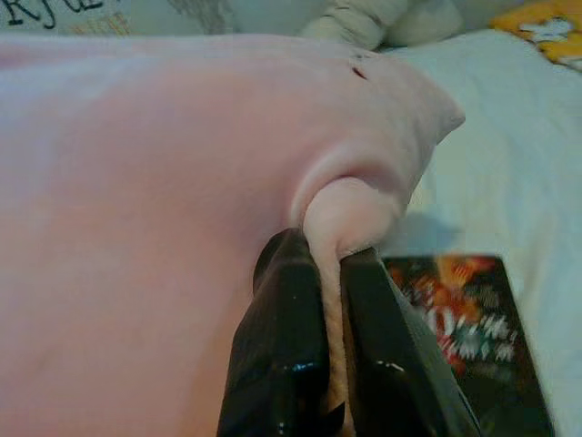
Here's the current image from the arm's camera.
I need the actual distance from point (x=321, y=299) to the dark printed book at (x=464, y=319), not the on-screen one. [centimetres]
Around 26.0 cm, point to point.
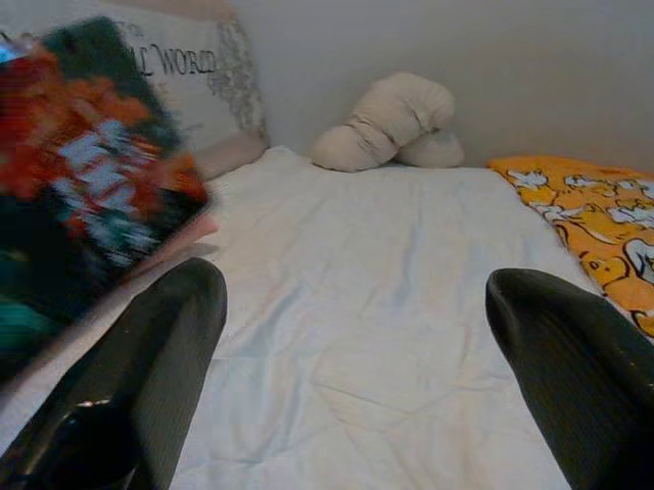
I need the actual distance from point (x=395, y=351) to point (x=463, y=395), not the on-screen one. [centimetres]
Around 7.8 cm, point to point.
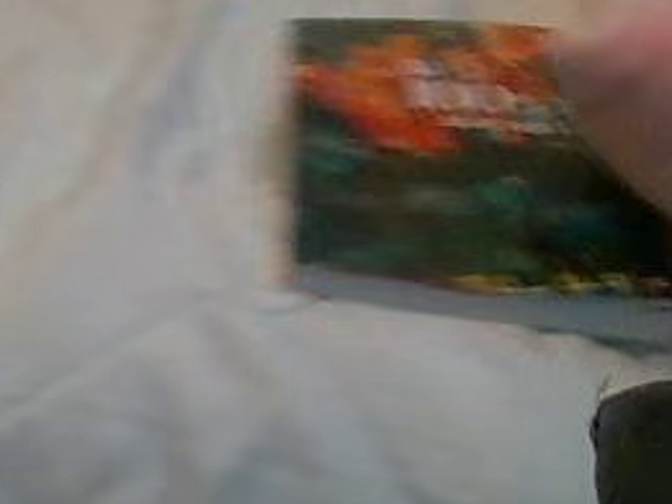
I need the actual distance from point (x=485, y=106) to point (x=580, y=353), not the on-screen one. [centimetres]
Around 14.0 cm, point to point.
